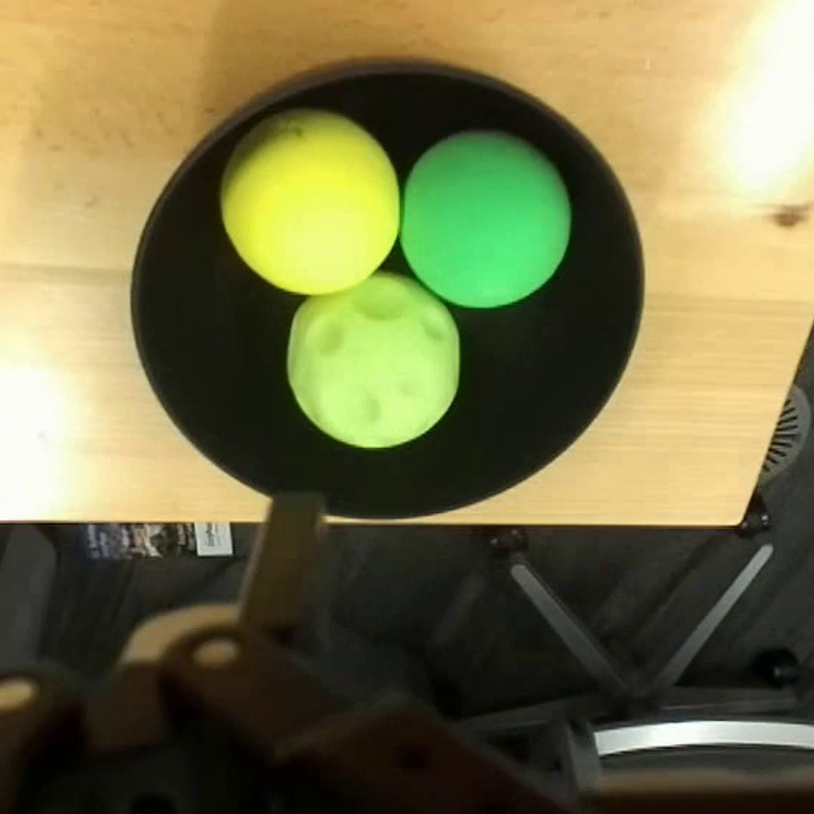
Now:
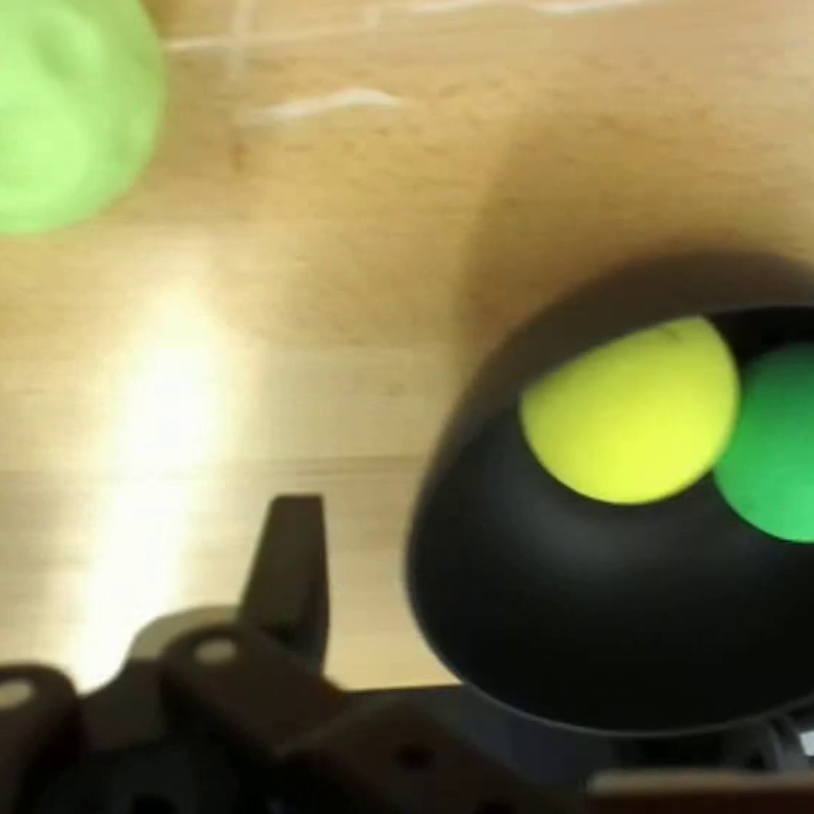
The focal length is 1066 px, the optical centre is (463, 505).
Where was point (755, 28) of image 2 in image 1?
out of view
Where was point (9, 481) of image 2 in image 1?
out of view
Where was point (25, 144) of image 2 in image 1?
out of view
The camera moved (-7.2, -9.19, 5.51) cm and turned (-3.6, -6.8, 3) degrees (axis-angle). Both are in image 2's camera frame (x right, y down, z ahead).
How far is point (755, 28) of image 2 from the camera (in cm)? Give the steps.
Same point in image 1: out of view, so can't triangulate
Estimated depth ≈ 26.8 cm
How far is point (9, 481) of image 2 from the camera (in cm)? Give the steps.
Same point in image 1: out of view, so can't triangulate
Estimated depth ≈ 34.8 cm
